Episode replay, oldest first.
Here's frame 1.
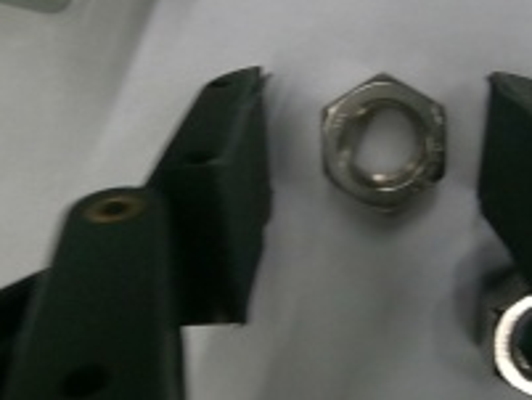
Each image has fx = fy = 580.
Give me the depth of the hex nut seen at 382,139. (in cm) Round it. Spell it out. Ten centimetres
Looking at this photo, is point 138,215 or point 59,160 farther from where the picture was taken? Point 59,160
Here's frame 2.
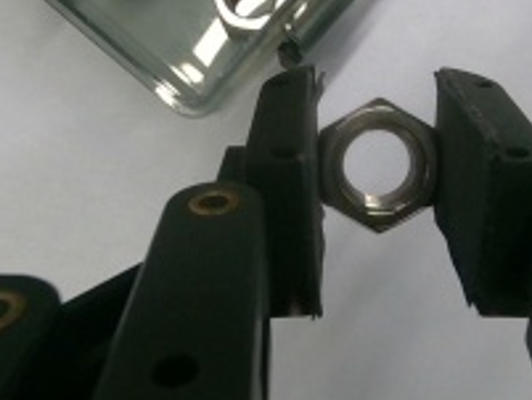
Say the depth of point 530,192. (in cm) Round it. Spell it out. Eight centimetres
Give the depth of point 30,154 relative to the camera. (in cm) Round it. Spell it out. Eighteen centimetres
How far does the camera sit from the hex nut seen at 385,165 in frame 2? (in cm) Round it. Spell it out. Seventeen centimetres
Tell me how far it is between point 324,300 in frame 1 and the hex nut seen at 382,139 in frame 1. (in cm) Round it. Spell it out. Three centimetres
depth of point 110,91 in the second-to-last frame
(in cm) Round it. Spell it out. Eleven centimetres
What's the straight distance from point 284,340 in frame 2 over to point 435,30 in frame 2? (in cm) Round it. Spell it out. Ten centimetres
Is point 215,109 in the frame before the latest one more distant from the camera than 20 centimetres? No
